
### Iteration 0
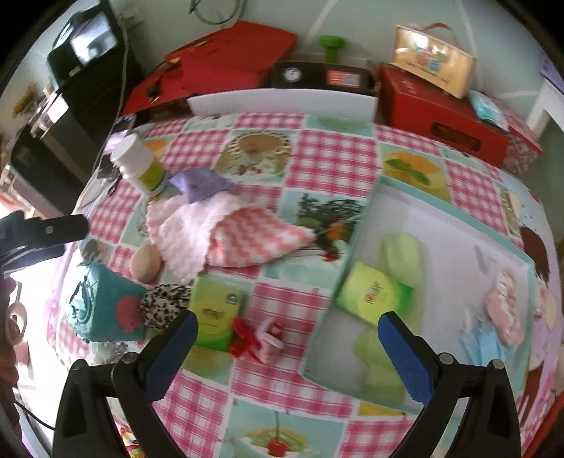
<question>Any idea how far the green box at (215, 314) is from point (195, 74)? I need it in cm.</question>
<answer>around 47.6 cm</answer>

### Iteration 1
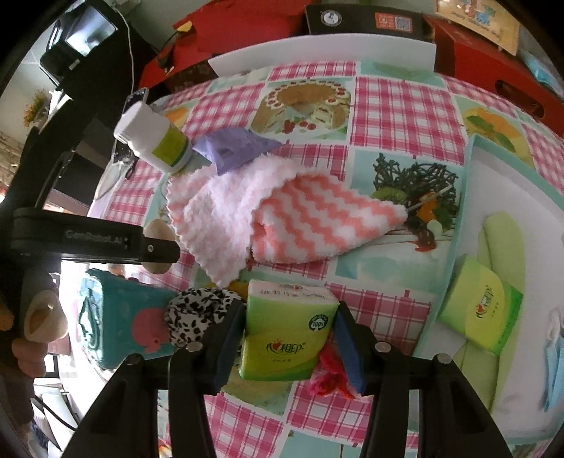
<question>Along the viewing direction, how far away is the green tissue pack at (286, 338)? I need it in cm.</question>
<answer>around 10.7 cm</answer>
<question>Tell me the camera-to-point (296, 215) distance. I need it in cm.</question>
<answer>around 15.4 cm</answer>

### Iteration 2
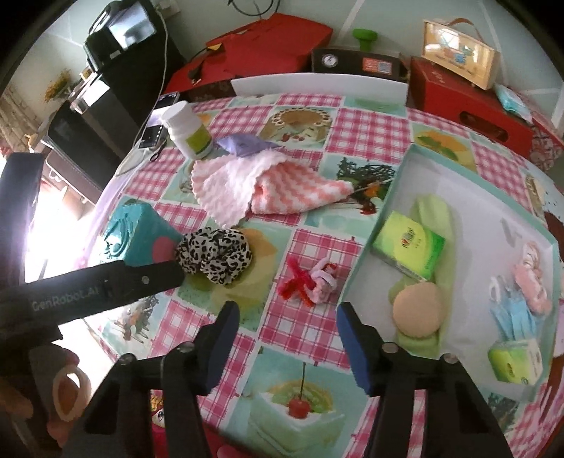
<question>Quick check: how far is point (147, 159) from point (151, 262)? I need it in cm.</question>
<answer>around 32.3 cm</answer>
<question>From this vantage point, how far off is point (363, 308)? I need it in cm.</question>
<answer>around 18.4 cm</answer>
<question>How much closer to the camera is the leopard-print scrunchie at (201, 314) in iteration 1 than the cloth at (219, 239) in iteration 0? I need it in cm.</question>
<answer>6.5 cm</answer>
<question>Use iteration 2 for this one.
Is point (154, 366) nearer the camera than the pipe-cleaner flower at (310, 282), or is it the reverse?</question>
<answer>point (154, 366)</answer>
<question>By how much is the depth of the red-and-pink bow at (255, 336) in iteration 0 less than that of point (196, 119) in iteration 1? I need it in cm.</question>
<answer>8.1 cm</answer>
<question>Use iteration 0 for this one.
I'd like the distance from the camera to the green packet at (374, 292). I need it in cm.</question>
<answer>around 17.8 cm</answer>
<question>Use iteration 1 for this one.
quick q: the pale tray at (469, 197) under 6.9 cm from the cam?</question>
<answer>no</answer>
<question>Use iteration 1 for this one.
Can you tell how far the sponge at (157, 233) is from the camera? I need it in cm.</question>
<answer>around 16.8 cm</answer>
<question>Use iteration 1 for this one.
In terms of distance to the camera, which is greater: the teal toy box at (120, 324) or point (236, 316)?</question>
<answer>the teal toy box at (120, 324)</answer>
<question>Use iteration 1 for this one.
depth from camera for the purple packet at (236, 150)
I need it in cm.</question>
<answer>around 16.5 cm</answer>
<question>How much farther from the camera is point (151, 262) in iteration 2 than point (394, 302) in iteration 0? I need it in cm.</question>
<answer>2.7 cm</answer>
